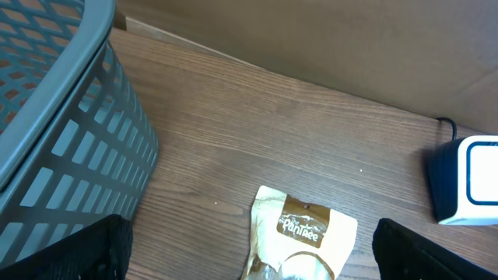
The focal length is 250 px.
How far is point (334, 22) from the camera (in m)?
0.365
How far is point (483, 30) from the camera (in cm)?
29.5
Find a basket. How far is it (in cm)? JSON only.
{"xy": [80, 145], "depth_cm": 19.1}
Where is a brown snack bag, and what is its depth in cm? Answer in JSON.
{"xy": [303, 233], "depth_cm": 35.7}
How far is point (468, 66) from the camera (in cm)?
33.9
